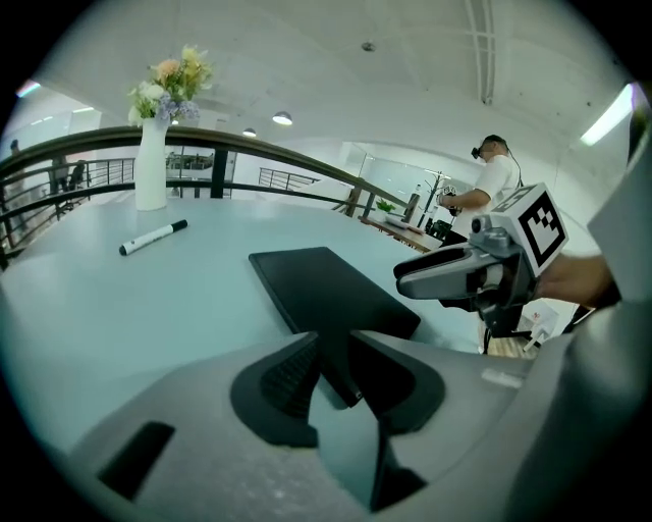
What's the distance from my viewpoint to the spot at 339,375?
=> 0.10m
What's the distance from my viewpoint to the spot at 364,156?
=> 4.05m
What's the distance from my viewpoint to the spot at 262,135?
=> 4.39m
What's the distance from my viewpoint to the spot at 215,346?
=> 0.10m
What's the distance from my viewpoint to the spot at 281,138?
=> 4.35m
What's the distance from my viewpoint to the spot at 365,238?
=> 0.54m
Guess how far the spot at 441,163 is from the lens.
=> 2.94m
